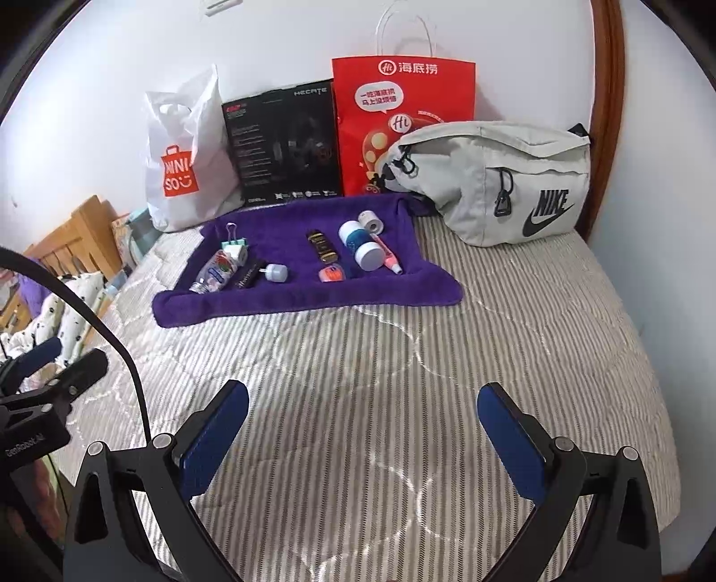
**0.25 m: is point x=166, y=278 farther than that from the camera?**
yes

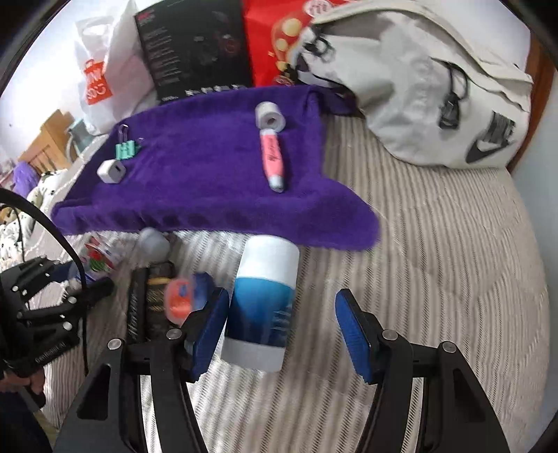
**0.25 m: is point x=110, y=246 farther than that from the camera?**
no

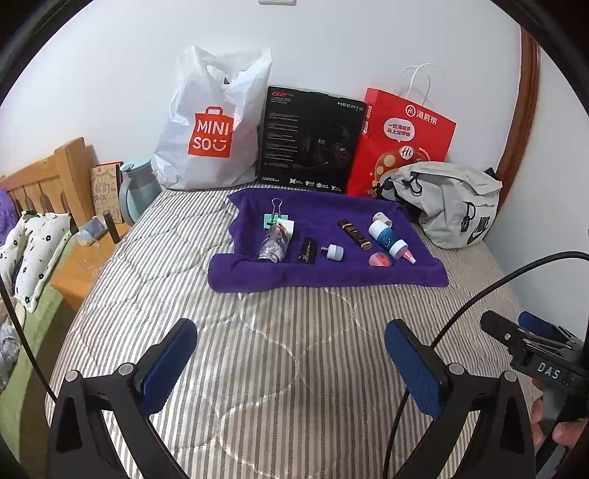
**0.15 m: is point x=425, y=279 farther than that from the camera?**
yes

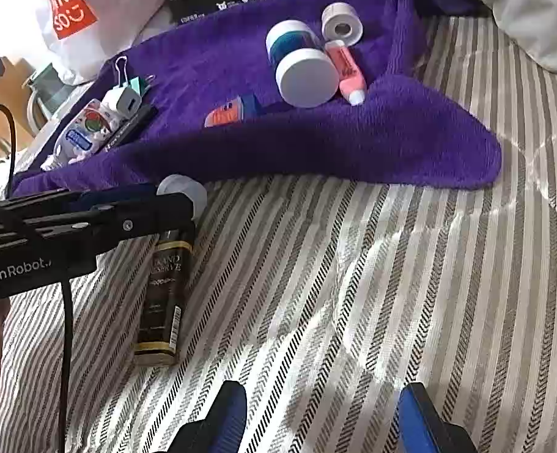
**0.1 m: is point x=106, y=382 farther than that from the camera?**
yes

